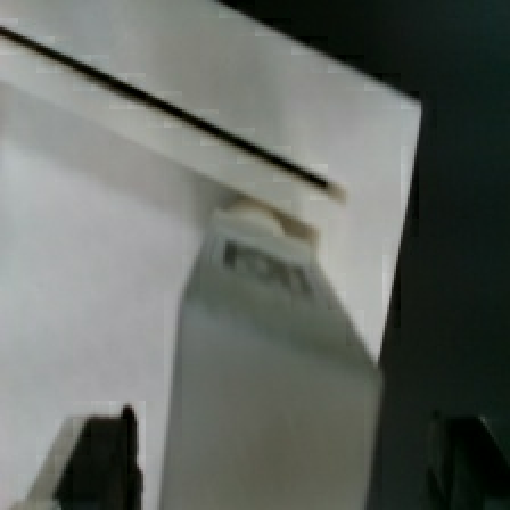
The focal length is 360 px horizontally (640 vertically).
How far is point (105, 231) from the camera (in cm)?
14.2
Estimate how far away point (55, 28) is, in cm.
11.1
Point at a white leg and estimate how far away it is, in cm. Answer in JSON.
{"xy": [274, 342], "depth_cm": 6.0}
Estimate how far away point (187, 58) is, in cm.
11.3
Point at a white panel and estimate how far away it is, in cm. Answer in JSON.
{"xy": [137, 251], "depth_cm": 14.3}
